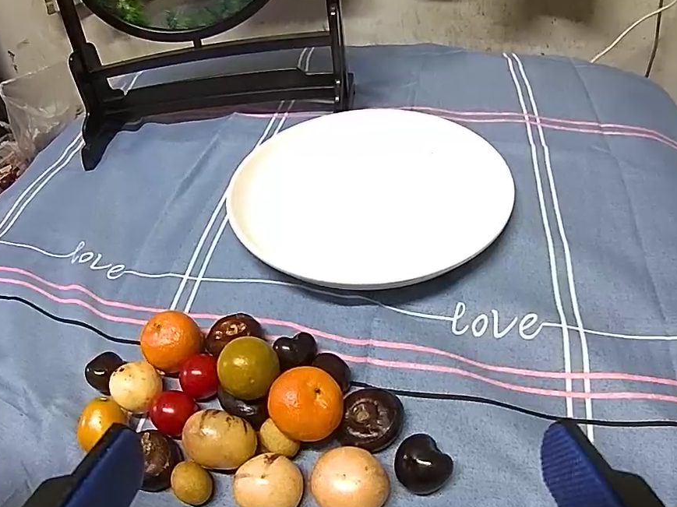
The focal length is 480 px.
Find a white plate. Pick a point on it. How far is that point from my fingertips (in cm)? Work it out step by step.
Where the fingertips would meet: at (348, 420), depth ≈ 12.9 cm
White plate: at (357, 199), depth ≈ 44.3 cm
Forward = object depth − fingertip depth = 44.3 − 12.9 = 31.4 cm
Right of the fingertips ≈ 1.0 cm
Down from the fingertips ≈ -12.0 cm
Straight-line distance = √(forward² + right² + down²) = √(31.4² + 1.0² + (-12.0)²) = 33.6 cm
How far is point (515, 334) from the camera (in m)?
0.329
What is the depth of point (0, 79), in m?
1.261
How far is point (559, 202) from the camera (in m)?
0.403
